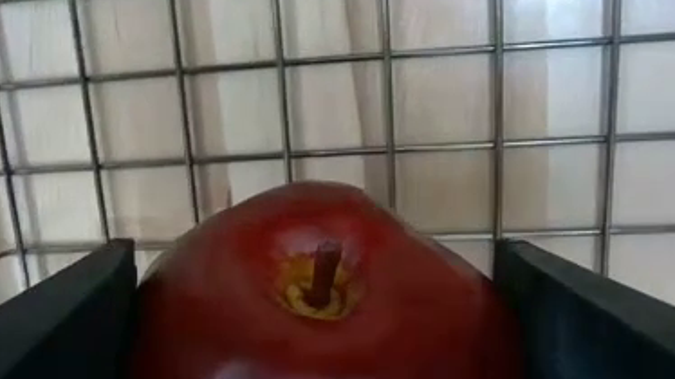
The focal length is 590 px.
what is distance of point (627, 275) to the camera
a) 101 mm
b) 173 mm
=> b
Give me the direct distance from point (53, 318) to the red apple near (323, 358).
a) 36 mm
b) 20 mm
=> a
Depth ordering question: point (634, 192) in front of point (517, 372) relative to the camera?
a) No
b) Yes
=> a
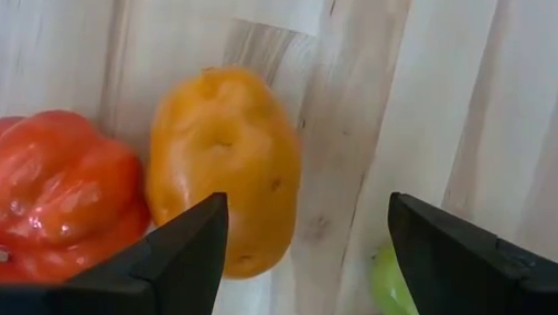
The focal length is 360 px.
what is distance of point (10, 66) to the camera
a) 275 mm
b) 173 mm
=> b
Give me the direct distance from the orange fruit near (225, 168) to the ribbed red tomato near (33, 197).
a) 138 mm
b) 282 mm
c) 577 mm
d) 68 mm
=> d
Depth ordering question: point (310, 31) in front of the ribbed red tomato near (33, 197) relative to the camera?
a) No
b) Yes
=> a
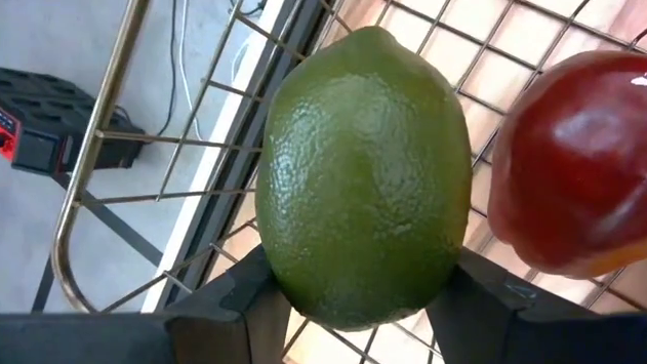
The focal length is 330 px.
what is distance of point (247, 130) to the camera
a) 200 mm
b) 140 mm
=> a
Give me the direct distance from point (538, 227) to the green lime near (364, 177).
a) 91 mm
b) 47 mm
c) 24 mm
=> a
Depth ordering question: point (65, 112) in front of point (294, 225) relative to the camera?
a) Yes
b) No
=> b
